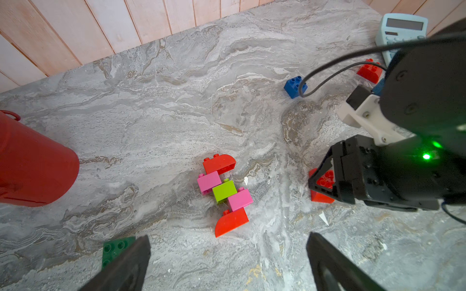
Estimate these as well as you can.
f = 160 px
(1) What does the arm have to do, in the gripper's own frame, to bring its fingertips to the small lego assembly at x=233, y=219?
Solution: Right by 0.01 m, down by 0.09 m, forward by 0.09 m.
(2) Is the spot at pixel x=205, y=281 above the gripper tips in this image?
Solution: No.
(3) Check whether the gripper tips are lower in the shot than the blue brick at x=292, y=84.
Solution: Yes.
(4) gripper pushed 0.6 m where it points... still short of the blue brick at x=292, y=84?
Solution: No.
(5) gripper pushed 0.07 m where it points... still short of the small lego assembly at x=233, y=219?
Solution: Yes.
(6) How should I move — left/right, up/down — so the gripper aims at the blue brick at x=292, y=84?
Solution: Right by 0.13 m, up by 0.05 m.
